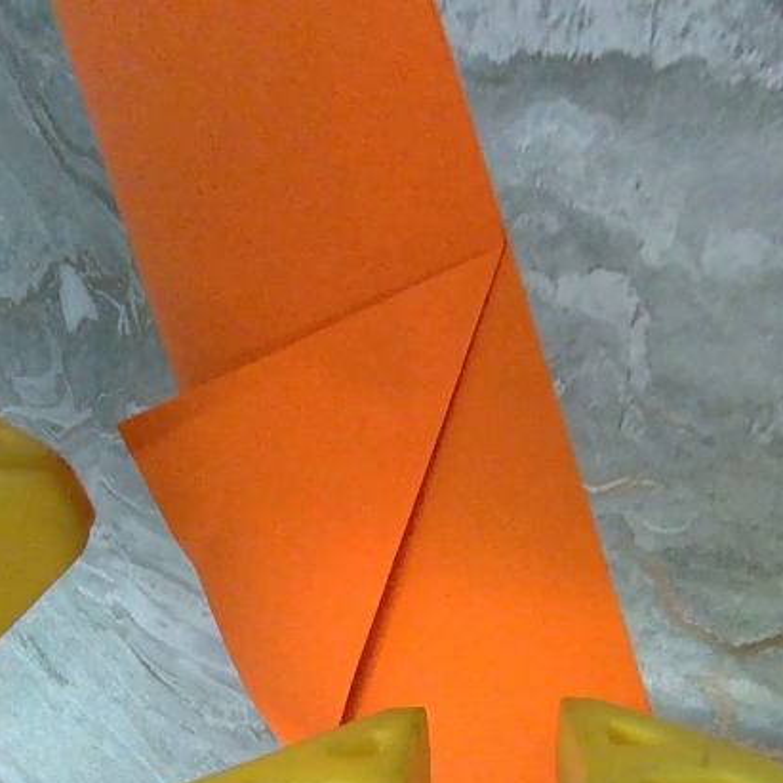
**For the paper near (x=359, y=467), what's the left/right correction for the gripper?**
Looks like 2.5 cm left.

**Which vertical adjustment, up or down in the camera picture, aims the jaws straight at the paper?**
Up, in the image.

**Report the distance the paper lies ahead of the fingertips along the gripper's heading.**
Roughly 5.7 cm.

